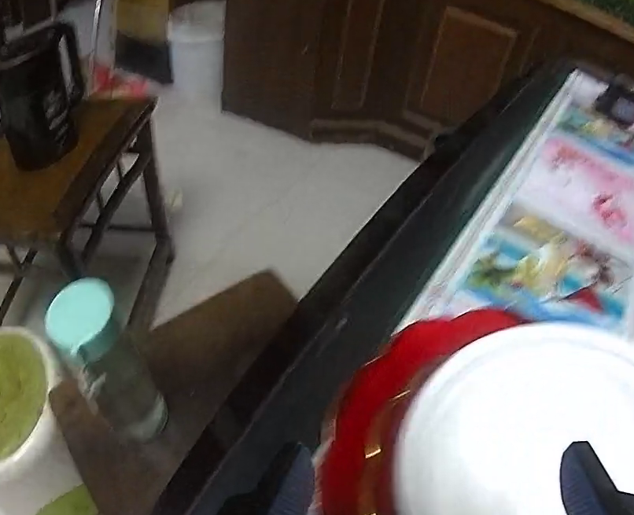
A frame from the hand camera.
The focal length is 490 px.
Taking depth into account, the teal-capped bottle at (104, 364) and the low stool at (190, 356) are 7.9 in apart.
Taking depth into account, point (247, 470) and the black-edged table at (363, 293) are 5.3 in apart.
Taking depth into account, point (262, 199) and point (97, 115) are 25.1 in apart.
Taking depth into account, point (208, 111) and point (625, 21) are 57.2 in apart.
Taking depth into account, point (224, 368) and point (311, 31) are 46.1 in apart.
